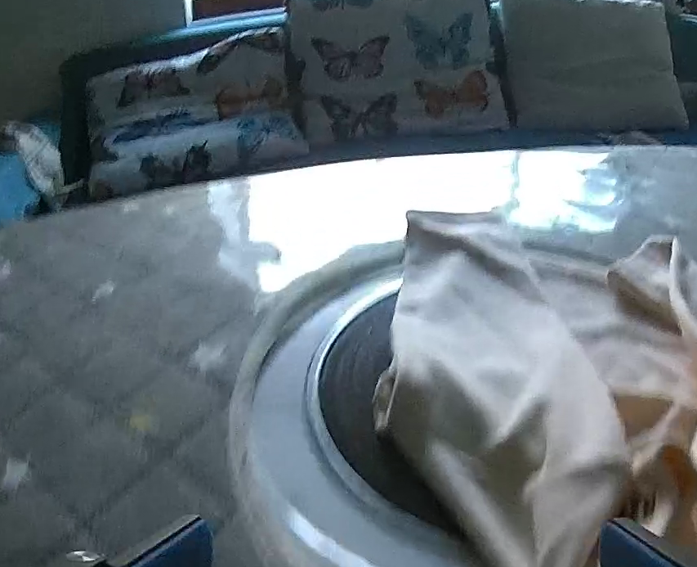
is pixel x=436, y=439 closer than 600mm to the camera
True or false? true
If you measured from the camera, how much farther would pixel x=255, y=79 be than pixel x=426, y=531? around 1477mm
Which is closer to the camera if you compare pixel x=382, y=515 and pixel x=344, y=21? pixel x=382, y=515
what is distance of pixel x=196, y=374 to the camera around 339mm
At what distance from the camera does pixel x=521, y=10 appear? around 1728mm
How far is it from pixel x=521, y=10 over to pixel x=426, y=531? around 1849mm
